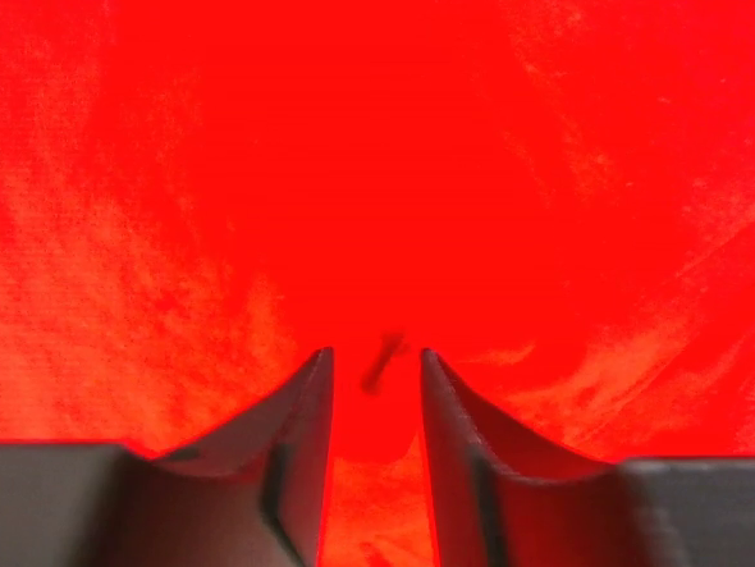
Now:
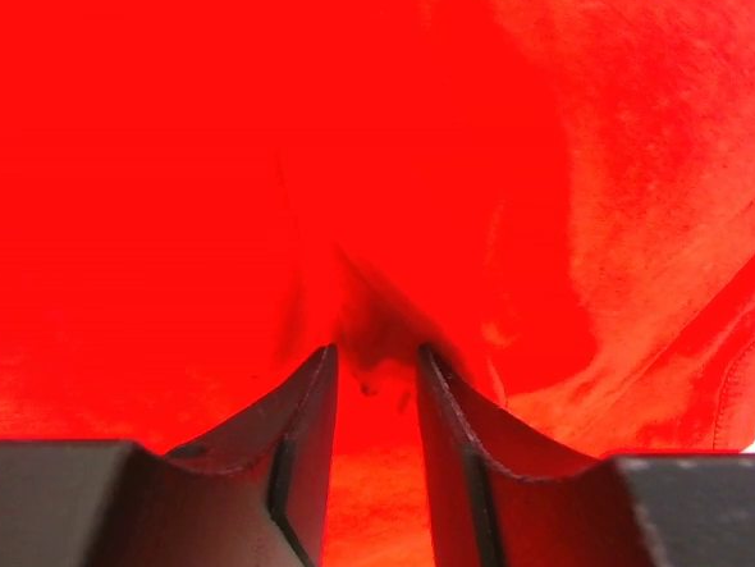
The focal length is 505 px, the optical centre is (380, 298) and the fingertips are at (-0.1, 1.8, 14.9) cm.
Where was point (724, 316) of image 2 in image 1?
[731, 336]
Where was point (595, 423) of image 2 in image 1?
[605, 426]
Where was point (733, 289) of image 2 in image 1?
[737, 311]
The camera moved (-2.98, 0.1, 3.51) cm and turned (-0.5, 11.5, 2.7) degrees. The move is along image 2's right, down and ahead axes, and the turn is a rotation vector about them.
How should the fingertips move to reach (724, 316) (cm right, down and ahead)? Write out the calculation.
Match in image 1: (731, 336)
Lens distortion: small
Corrected for the turn = (731, 336) rotated by (0.5, -11.5, -2.7) degrees = (599, 315)
Disparity in x = 599 − 724 = -125 px
Pixels from centre = 599 − 380 = 219 px
Depth = (focal length × move right − pixels from centre × move ahead) / disparity = (505 × (-2.98) − 219 × 3.51) / (-125) = (-1504.9 − 768.69) / (-125) = -2273.59 / (-125) = 18.2 cm
Right of the camera ≈ 12.6 cm
Down from the camera ≈ 0.7 cm
From the fingertips = (right, down, depth) − fingertips = (12.6, 0.7, 18.2) − (-0.1, 1.8, 14.9) = (12.7, -1.1, 3.3) cm
Is that point where the fingertips would close? no
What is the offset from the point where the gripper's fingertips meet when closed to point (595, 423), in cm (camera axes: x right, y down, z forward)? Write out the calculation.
Match in image 1: (605, 426)
Lens distortion: small
Corrected for the turn = (605, 426) rotated by (0.5, -11.5, -2.7) degrees = (497, 405)
Disparity in x = 497 − 595 = -98 px
Pixels from centre = 497 − 380 = 117 px
Depth = (focal length × move right − pixels from centre × move ahead) / disparity = (505 × (-2.98) − 117 × 3.51) / (-98) = (-1504.9 − 410.67) / (-98) = -1915.57 / (-98) = 19.5 cm
Right of the camera = (x − centre x) × depth / focal length = (595 − 380) × 19.5 / 505 = 8.3 cm
Down from the camera = (y − centre y) × depth / focal length = (423 − 298) × 19.5 / 505 = 4.8 cm
From the fingertips = (right, down, depth) − fingertips = (8.3, 4.8, 19.5) − (-0.1, 1.8, 14.9) = (8.4, 3.0, 4.6) cm
Is that point where the fingertips would close? no
